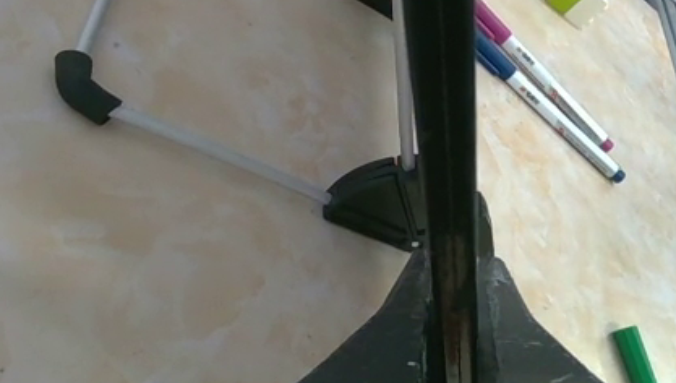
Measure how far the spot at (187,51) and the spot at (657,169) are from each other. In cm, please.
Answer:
Roughly 36 cm.
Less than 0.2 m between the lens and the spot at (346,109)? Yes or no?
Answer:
No.
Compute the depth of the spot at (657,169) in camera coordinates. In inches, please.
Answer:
Roughly 19 in.
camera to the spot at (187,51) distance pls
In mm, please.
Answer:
Roughly 281 mm.
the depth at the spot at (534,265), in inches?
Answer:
Roughly 13 in.
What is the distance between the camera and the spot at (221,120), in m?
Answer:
Roughly 0.27 m.
